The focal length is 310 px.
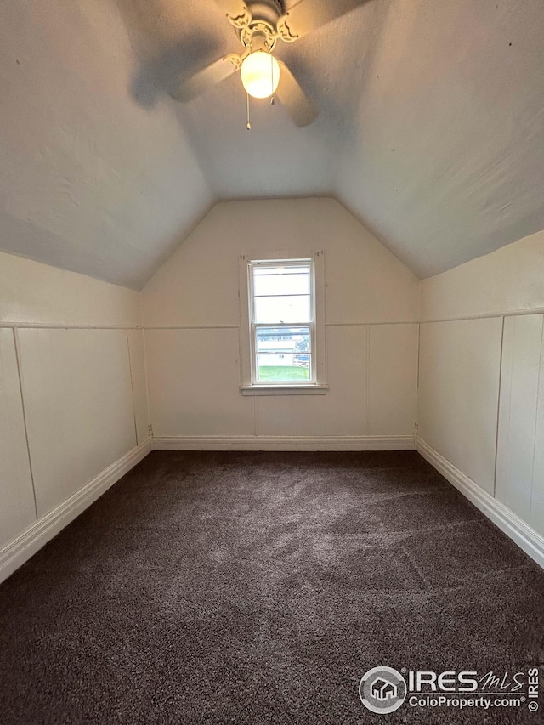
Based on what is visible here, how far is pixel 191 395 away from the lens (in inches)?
130

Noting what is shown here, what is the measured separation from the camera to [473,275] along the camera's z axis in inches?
89.0

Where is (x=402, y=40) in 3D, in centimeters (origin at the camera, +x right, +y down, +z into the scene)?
(54, -133, 128)

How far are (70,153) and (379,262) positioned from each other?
101 inches

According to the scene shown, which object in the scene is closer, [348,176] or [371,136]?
[371,136]

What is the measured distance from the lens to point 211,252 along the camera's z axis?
10.3ft

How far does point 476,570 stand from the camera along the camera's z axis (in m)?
1.62

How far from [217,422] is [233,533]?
145 centimetres

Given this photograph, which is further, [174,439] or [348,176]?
[174,439]

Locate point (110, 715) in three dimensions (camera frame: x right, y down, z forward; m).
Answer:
(-0.54, 1.18, 1.04)

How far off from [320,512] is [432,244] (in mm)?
2175

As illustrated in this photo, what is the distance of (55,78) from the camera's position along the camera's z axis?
1.24 metres

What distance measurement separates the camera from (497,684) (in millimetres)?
1109

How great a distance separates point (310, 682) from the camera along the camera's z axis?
1.13 m

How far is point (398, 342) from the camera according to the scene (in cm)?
313

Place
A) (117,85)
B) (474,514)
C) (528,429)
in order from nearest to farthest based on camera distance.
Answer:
(117,85)
(528,429)
(474,514)

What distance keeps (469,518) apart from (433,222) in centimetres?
202

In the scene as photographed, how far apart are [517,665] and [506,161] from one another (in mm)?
2077

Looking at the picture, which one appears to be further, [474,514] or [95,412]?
[95,412]

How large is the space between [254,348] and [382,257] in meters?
1.56

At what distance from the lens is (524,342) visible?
180 cm

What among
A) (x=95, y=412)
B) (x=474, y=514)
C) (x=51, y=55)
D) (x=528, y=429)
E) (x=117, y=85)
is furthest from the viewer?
(x=95, y=412)

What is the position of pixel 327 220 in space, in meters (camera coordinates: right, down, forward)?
(0.55, -1.40, 3.05)
